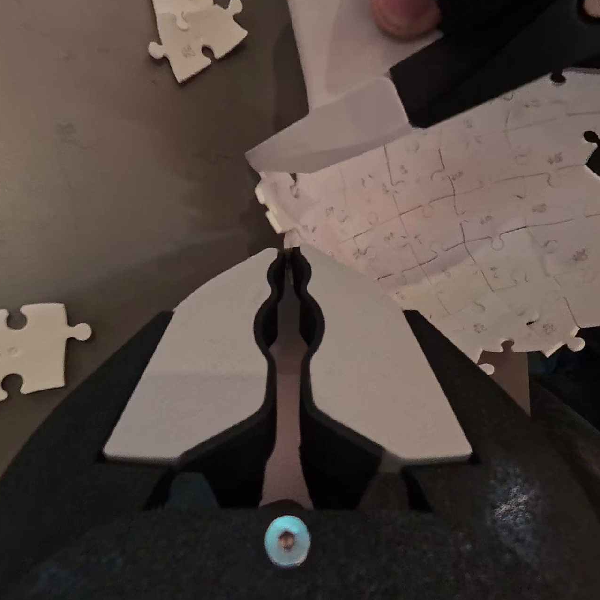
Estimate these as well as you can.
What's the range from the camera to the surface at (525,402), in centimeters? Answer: ~25.6 cm
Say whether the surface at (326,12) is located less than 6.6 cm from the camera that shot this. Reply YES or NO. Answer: NO
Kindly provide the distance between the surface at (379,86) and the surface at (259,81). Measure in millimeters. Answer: ~101 mm
